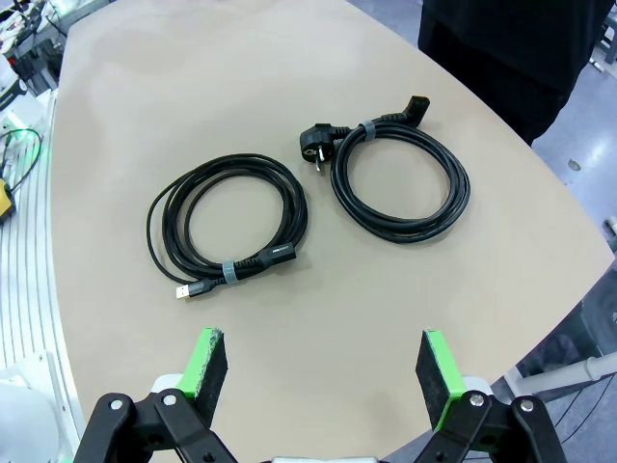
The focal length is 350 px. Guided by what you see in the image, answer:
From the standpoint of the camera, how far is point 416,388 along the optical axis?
10.52 inches

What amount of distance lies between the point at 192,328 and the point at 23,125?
84.7 cm

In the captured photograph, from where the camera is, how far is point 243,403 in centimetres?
27.1

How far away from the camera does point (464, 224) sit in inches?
13.18

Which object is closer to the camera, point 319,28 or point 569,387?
point 319,28

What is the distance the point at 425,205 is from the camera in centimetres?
34.8

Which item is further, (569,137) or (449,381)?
(569,137)

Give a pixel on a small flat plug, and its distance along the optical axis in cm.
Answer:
[183,290], 31.0 cm

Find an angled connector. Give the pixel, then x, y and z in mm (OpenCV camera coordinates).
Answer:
(415,103), at (121, -154, 365)

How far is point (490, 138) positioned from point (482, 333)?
24.8 centimetres

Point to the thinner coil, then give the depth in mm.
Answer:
(291, 204), 352 mm

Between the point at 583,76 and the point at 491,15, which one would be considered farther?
the point at 583,76

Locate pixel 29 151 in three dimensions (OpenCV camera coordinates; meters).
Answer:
(-0.728, -0.226, 0.674)

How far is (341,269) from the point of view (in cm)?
32.2

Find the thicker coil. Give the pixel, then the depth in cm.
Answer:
(400, 232), 32.8 cm

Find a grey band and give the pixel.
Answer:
(229, 272)

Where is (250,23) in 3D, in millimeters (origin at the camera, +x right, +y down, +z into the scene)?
(-110, -398, 553)

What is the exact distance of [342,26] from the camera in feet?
1.719

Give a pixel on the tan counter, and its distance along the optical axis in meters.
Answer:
(115, 116), 0.460 meters

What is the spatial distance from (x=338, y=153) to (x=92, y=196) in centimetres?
31.6

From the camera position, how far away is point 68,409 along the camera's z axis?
1.296 ft

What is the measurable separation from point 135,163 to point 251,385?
31.2 cm

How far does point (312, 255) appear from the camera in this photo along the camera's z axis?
0.331m
